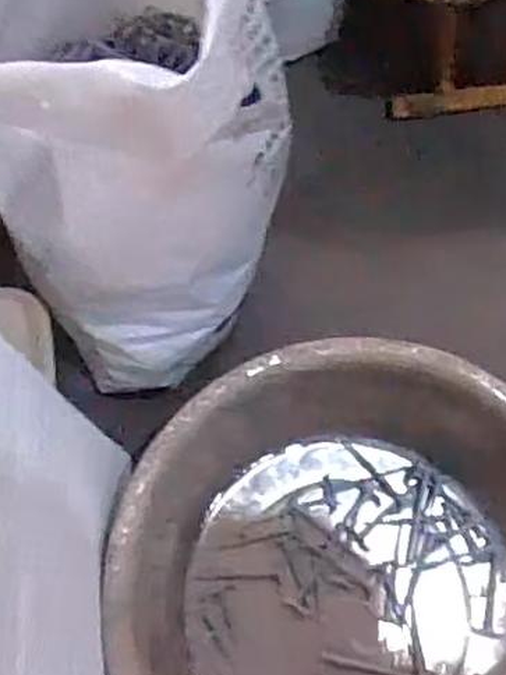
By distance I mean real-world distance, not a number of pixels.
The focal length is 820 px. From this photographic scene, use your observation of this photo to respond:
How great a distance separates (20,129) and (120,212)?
123 millimetres

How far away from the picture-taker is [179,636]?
0.964 metres

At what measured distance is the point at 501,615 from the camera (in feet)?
3.356

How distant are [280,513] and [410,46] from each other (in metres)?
0.785

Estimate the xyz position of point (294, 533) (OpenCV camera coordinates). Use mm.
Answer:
(51, 244, 1045)

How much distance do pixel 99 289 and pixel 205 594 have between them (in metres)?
0.397

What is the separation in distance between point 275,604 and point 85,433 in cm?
34.0

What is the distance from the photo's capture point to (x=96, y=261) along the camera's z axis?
2.697ft

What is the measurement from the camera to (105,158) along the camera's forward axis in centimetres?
69.2

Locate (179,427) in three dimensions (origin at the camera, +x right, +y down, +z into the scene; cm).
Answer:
(-8.3, 10.0, 91.8)

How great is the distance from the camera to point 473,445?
3.424 ft

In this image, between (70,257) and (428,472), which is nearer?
(70,257)

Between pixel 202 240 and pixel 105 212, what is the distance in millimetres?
121

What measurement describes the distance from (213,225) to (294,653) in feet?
1.710

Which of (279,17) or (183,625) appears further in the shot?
(279,17)

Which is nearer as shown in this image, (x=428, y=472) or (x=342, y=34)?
(x=428, y=472)

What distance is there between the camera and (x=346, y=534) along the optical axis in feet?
3.448

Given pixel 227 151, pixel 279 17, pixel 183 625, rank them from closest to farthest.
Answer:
pixel 227 151 → pixel 183 625 → pixel 279 17

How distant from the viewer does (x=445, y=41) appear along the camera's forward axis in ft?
4.396

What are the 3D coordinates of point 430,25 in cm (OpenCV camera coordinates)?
(28.2, -49.9, 130.9)

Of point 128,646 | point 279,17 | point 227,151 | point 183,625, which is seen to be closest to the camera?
point 227,151

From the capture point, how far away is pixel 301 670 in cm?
98.9

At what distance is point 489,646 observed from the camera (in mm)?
1009
